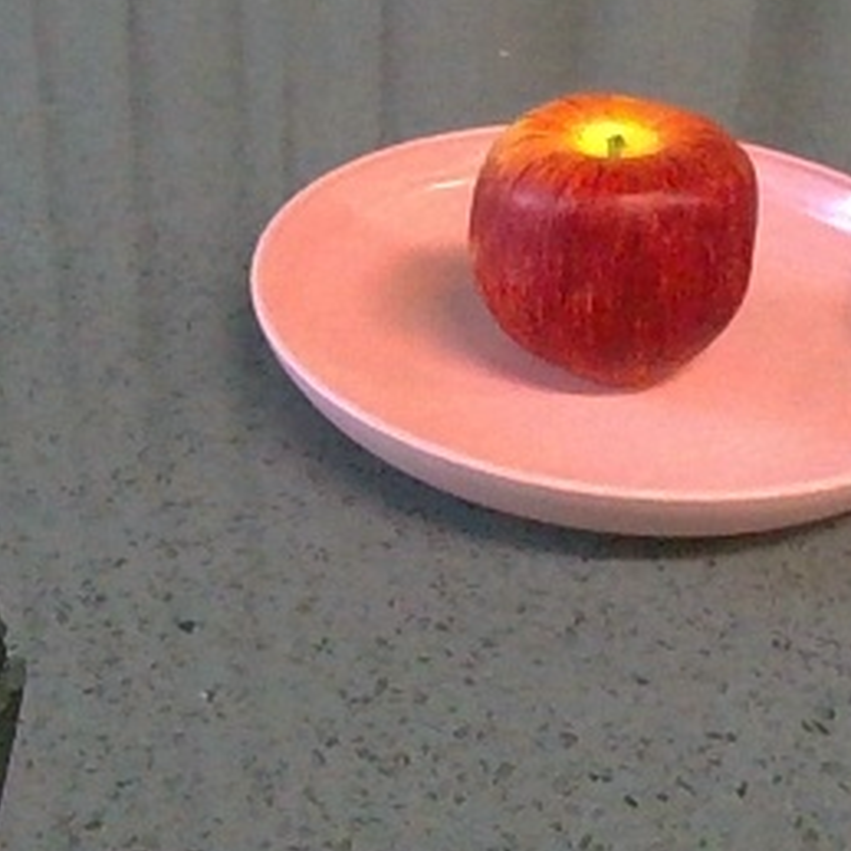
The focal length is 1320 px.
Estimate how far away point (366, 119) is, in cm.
51.6
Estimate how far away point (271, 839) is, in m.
0.220
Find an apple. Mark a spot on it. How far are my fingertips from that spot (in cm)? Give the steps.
Where the fingertips would meet: pixel (528, 591), depth ≈ 10.2 cm
Apple: pixel (616, 205), depth ≈ 29.9 cm
Ahead = object depth − fingertip depth = 29.9 − 10.2 = 19.7 cm
Right of the fingertips ≈ 3.7 cm
Down from the fingertips ≈ -4.6 cm
Straight-line distance = √(ahead² + right² + down²) = √(19.7² + 3.7² + (-4.6)²) = 20.6 cm
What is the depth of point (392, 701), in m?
0.248
